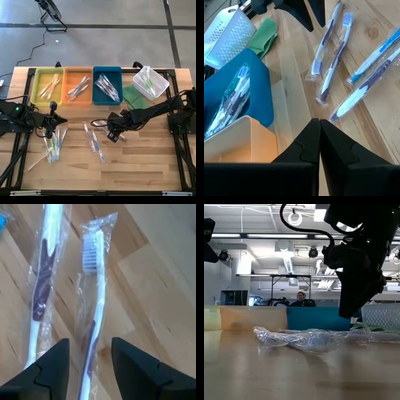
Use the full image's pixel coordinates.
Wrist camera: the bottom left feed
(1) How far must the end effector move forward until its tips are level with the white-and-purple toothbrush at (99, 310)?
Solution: about 34 mm
